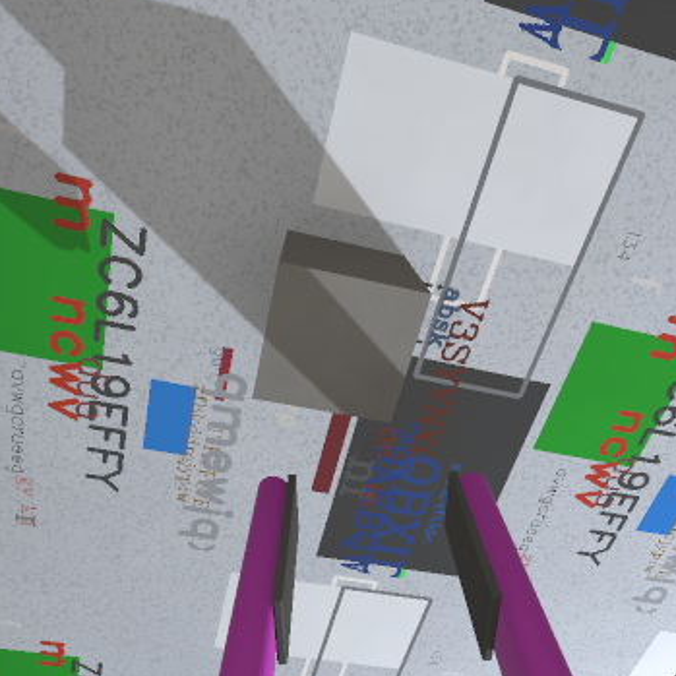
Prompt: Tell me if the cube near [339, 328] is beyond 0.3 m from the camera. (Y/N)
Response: N

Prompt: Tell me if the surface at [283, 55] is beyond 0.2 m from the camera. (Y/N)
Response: N

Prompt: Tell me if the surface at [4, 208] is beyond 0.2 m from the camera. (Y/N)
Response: N

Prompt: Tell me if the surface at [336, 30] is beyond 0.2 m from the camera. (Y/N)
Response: N

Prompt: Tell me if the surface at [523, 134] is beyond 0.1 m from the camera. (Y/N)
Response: Y

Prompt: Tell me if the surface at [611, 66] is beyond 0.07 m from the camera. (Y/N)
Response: Y

